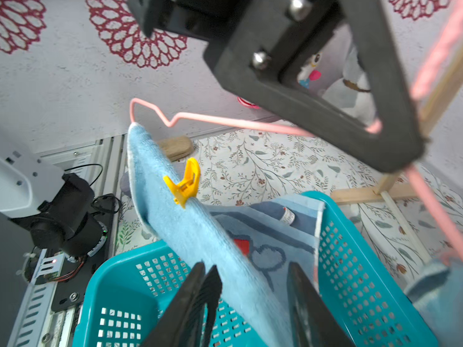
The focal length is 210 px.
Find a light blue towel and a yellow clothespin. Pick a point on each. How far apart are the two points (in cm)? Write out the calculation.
Light blue towel: pixel (202, 232), depth: about 16.3 cm
Yellow clothespin: pixel (184, 181), depth: about 16.0 cm
Gap across the image: about 3.9 cm
Depth gap = 16.3 - 16.0 = 0.3 cm
Total distance = sqrt(gap across the image^2 + depth gap^2) = sqrt(3.9^2 + 0.3^2) = 3.9 cm
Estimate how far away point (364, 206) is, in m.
0.45
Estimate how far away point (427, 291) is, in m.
0.21
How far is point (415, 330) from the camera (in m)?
0.22
